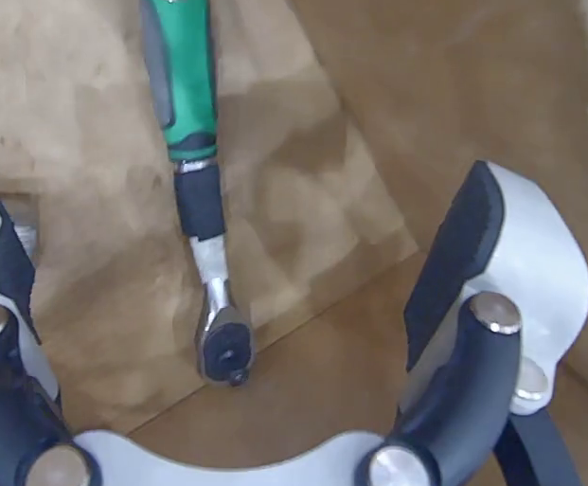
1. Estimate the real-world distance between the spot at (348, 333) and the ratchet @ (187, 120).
Roughly 14 cm in a straight line.
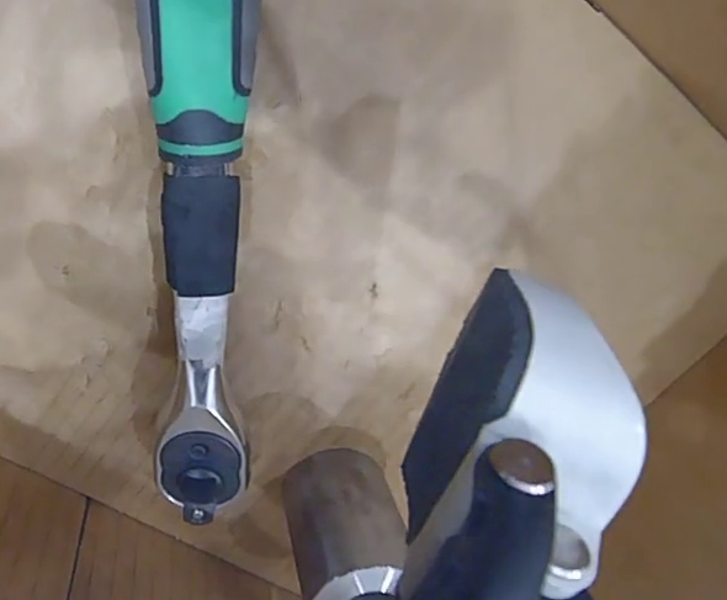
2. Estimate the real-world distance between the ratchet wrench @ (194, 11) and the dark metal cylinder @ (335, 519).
Roughly 16 cm in a straight line.
